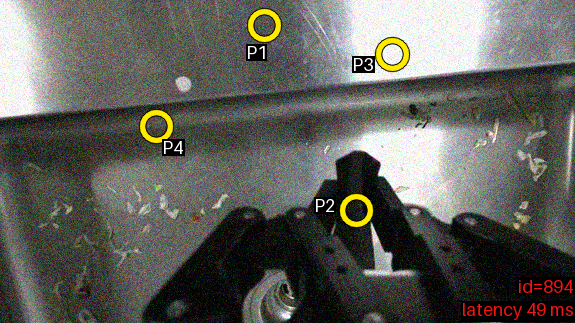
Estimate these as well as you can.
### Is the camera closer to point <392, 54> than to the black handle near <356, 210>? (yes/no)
No.

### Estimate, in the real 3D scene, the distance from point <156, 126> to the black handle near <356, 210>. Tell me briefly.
A string stretched from point <156, 126> to the black handle near <356, 210> would measure 0.270 metres.

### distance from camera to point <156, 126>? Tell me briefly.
Along the camera's viewing axis, point <156, 126> is 0.352 metres out.

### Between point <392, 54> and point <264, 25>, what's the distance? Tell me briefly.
From point <392, 54> to point <264, 25> it is 0.135 metres.

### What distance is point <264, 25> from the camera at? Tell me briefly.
The camera is separated from point <264, 25> by 0.335 metres.

